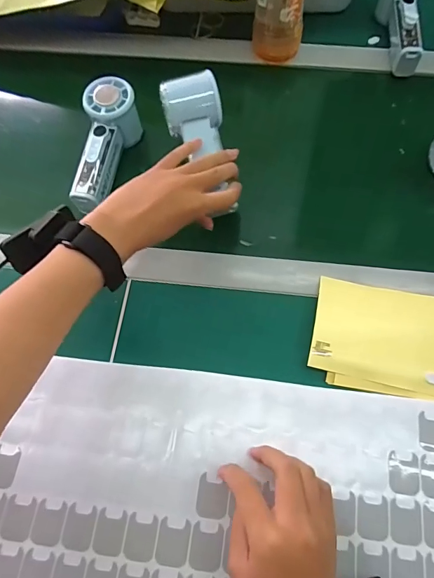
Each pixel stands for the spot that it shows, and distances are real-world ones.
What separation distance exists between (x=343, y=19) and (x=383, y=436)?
1.861 feet

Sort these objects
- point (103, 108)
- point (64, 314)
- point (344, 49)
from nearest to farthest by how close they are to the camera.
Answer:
point (64, 314) < point (103, 108) < point (344, 49)

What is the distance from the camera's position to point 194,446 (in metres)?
0.337

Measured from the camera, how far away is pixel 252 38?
0.551 metres

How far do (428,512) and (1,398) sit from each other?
1.129 ft

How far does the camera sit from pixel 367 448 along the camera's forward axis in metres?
0.339

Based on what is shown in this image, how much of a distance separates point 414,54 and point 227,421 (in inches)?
19.86

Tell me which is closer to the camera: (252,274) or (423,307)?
(423,307)

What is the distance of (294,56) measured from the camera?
563mm

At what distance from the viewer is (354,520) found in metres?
0.316

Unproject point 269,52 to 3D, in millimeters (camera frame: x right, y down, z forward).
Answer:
(70, -314, 543)

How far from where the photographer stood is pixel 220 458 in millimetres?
333

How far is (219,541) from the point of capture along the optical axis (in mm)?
310

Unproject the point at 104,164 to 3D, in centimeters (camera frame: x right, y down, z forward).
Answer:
(-12.6, -13.9, 45.8)

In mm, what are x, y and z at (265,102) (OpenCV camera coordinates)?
(79, -301, 658)

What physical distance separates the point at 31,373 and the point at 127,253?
13.1cm

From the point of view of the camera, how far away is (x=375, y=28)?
575 millimetres

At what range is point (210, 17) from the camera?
0.604 m

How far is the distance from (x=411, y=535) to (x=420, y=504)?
0.083ft

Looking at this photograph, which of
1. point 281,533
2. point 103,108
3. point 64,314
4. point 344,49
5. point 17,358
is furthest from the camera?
point 344,49

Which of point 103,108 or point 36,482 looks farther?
point 103,108

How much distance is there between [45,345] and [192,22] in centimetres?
52.3

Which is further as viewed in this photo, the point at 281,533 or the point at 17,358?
the point at 17,358
